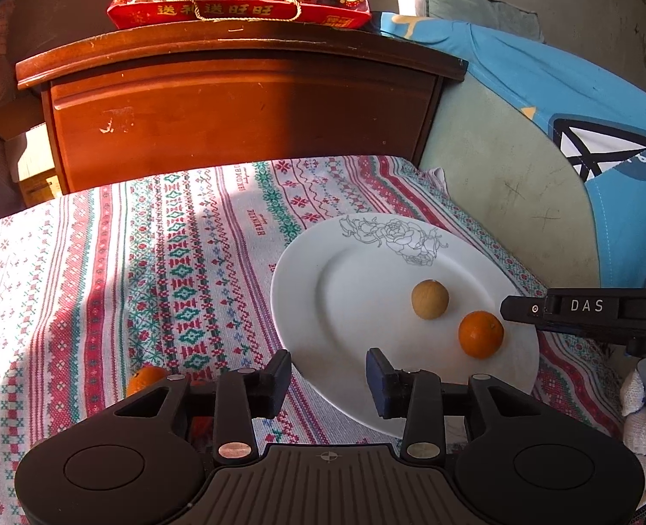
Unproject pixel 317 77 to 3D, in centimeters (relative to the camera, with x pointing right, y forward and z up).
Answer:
(-0.7, 29.5, 19.2)

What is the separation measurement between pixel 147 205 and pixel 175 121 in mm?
88

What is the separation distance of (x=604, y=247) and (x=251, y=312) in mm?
296

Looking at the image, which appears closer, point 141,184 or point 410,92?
point 141,184

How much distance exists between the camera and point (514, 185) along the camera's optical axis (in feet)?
0.966

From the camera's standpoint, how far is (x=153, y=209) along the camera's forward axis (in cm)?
26.8

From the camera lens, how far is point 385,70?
0.309m

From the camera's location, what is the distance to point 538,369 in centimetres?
19.6

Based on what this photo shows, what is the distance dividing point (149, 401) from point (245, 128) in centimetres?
29.5

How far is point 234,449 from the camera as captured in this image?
59 mm

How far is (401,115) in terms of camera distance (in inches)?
14.23

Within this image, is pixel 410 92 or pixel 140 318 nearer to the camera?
pixel 140 318

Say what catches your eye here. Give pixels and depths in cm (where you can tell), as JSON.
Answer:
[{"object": "red snack bag", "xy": [239, 4]}, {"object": "wooden cabinet", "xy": [243, 103], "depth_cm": 29.0}, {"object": "white plate", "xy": [338, 309], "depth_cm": 21.5}, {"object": "patterned tablecloth", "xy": [135, 284], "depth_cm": 20.6}, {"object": "brown round fruit", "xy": [430, 299], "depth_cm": 21.1}]

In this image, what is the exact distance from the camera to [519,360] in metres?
0.193

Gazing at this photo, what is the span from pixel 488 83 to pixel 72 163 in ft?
1.522

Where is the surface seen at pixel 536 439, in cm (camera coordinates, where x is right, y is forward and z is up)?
(4.8, 5.3, -3.9)

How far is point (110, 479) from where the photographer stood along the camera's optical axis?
1.67 inches

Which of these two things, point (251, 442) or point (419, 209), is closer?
point (251, 442)
